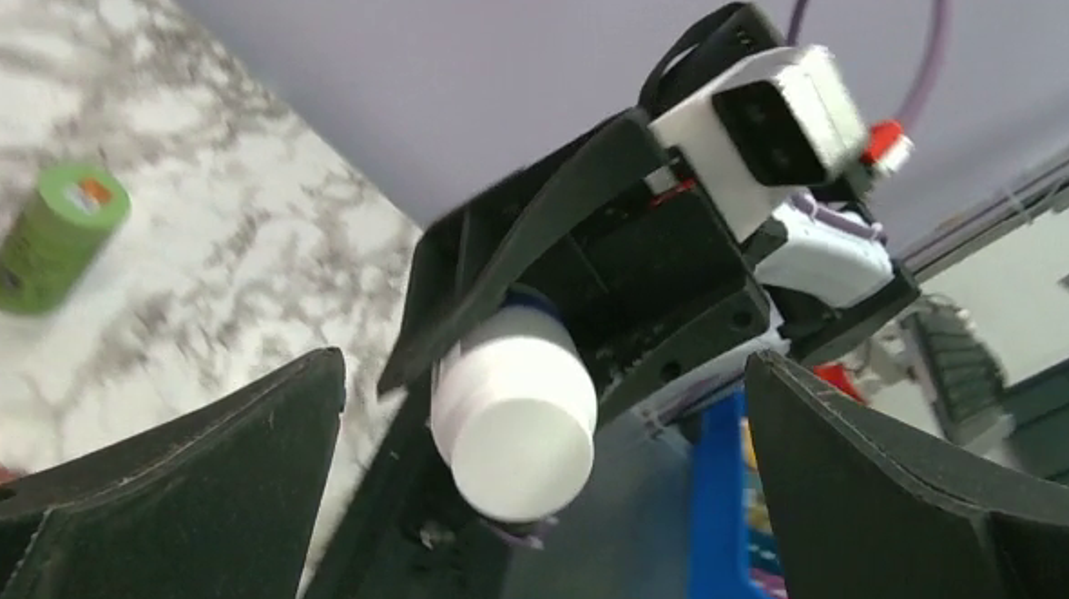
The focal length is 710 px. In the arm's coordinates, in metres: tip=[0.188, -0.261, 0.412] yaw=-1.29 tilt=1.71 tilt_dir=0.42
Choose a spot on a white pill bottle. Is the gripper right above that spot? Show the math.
White pill bottle: pixel (513, 400)
Going straight down, the gripper lands: below the image
Error right in the image ~ 0.019 m
Error up in the image ~ 0.019 m
Image right, in the arm's axes = (cos(yaw), sin(yaw)) = (cos(-1.29), sin(-1.29)) = (0.277, -0.961)
Image up, in the arm's axes = (-sin(yaw), cos(yaw)) = (0.961, 0.277)
Move = error right * image right + error up * image up = 0.019 * (0.277, -0.961) + 0.019 * (0.961, 0.277) = (0.024, -0.013) m
Target = tip + move = (0.188, -0.261) + (0.024, -0.013) = (0.212, -0.274) m
Length of the move = sqrt(0.024**2 + (-0.013)**2) = 0.027 m
Lined up (within 0.02 m)? 0.027 >= 0.02, so no
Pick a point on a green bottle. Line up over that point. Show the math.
Green bottle: pixel (78, 205)
Going straight down, the gripper lands: below the image
Error right in the image ~ -0.112 m
Error up in the image ~ 0.246 m
Image right, in the arm's axes = (cos(yaw), sin(yaw)) = (cos(-1.29), sin(-1.29)) = (0.277, -0.961)
Image up, in the arm's axes = (-sin(yaw), cos(yaw)) = (0.961, 0.277)
Move = error right * image right + error up * image up = -0.112 * (0.277, -0.961) + 0.246 * (0.961, 0.277) = (0.205, 0.176) m
Target = tip + move = (0.188, -0.261) + (0.205, 0.176) = (0.393, -0.085) m
Length of the move = sqrt(0.205**2 + 0.176**2) = 0.270 m
Lined up before the move (within 0.02 m)? 0.270 >= 0.02, so no
